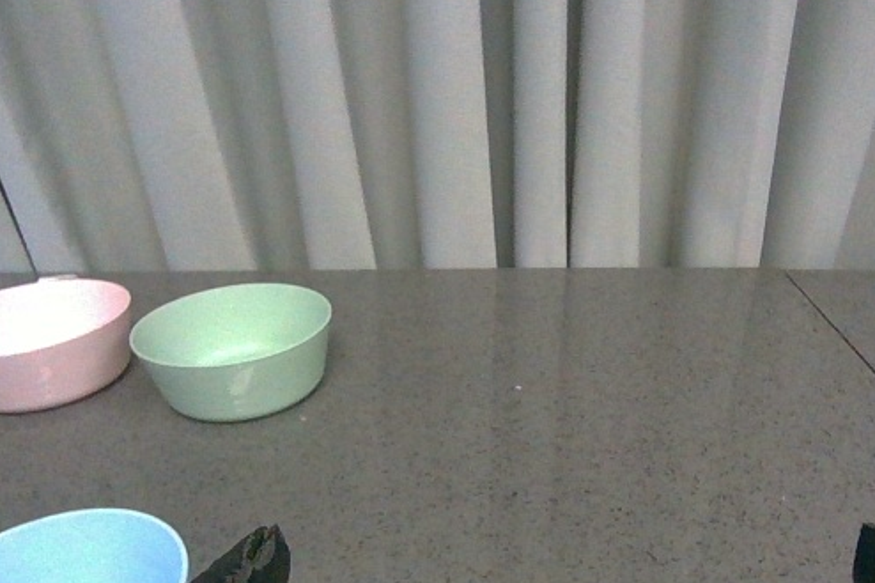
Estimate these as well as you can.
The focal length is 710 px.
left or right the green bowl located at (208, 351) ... left
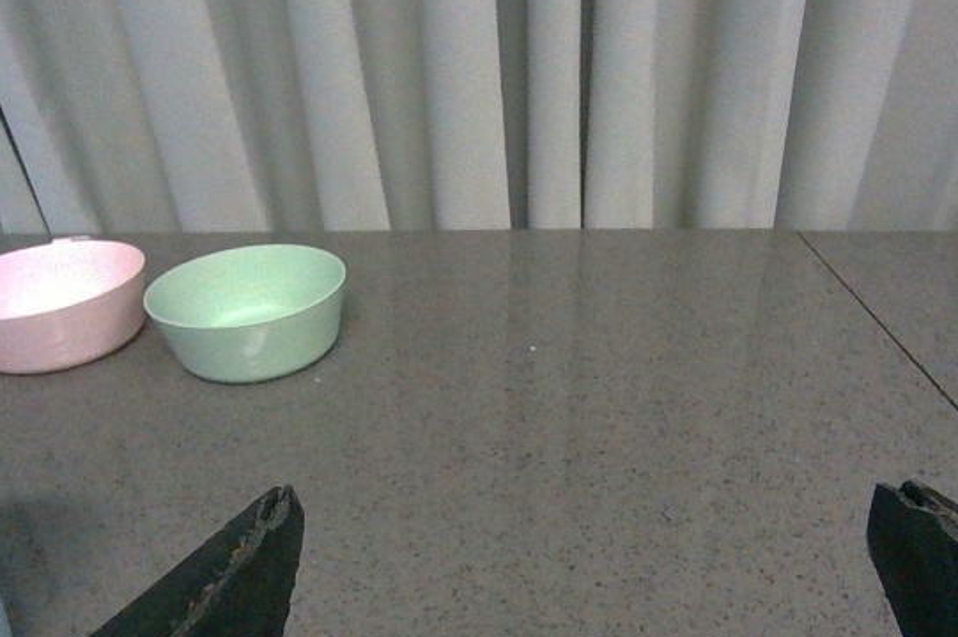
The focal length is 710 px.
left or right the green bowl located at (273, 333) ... left
